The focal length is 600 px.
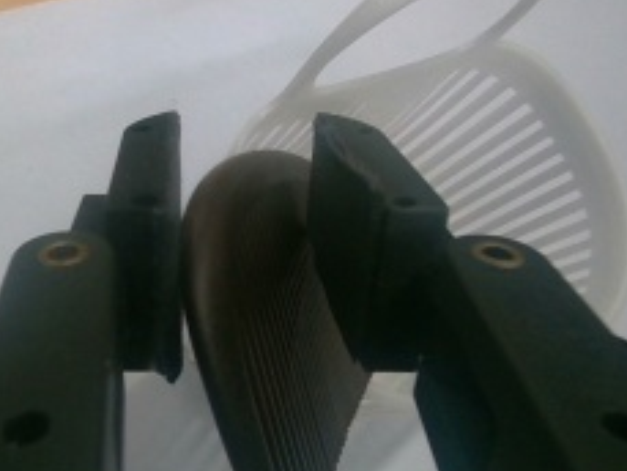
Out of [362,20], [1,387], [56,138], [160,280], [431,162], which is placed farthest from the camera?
[431,162]

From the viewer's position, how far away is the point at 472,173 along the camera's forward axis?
24.0cm

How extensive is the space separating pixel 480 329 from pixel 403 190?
0.086 feet

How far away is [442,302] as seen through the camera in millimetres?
82

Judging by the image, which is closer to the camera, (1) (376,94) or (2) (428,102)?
(1) (376,94)

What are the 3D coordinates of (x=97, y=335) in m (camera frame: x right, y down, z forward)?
(-0.024, 0.011, 0.063)

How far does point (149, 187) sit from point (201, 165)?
161mm

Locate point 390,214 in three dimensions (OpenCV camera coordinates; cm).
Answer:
(1.0, -0.3, 8.6)

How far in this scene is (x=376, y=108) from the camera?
0.197 m

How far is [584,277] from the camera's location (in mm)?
202

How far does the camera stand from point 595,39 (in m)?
0.432

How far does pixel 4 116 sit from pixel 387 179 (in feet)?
0.584

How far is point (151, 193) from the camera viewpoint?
8.6cm

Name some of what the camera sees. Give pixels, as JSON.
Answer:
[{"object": "dark comb", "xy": [264, 346]}]

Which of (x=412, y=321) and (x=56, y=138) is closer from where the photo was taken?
(x=412, y=321)

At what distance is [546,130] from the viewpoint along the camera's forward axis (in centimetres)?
22.1

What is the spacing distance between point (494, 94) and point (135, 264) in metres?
0.175

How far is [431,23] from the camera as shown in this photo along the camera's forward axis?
0.354 m
